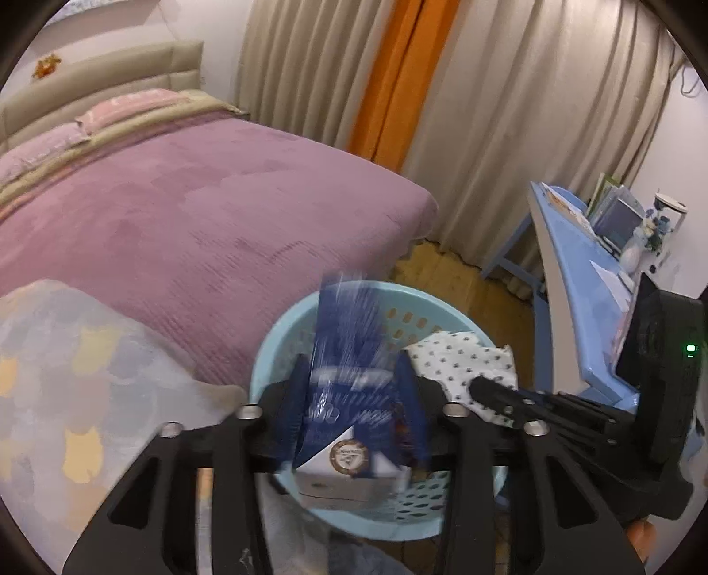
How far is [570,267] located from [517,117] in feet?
3.80

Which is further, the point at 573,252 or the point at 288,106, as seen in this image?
the point at 288,106

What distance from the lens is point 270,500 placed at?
0.13 meters

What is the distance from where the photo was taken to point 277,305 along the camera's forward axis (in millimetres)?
472

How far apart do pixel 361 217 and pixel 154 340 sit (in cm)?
65.6

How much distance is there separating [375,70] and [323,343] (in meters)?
1.85

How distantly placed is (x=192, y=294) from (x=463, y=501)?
50.2 centimetres

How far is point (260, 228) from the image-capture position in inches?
23.73

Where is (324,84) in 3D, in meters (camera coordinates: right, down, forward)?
(-0.211, -1.433, 1.460)

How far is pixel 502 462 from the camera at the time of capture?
0.208 feet

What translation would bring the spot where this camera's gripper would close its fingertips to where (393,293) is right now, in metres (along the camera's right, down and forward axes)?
(0.045, -0.034, 0.183)

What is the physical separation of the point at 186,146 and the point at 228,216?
700 millimetres

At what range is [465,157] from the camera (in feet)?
4.43

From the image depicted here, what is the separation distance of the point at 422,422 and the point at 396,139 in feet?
5.74

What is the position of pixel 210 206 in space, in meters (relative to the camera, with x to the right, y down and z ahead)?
(-0.382, -0.230, 0.624)

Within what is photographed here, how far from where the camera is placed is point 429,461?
0.07 metres

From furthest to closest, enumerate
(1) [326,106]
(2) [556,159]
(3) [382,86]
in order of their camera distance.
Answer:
(1) [326,106], (3) [382,86], (2) [556,159]

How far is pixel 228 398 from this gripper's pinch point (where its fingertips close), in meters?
0.12

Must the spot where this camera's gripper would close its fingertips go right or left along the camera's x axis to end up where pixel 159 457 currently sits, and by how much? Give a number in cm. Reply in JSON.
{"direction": "left", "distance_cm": 5.6}

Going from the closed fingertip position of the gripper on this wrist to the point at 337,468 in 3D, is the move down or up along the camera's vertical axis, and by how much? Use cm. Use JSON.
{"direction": "down", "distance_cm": 1.8}

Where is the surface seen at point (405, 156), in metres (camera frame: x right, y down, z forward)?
(0.328, -0.873, 1.568)

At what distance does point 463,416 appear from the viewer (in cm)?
7.5

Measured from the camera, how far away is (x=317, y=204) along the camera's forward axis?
0.74 m

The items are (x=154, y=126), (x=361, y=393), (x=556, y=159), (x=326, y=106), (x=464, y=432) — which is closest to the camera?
(x=464, y=432)

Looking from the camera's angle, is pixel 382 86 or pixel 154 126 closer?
pixel 154 126

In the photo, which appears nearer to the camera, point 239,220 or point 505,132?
point 239,220

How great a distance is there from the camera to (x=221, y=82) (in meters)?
1.64
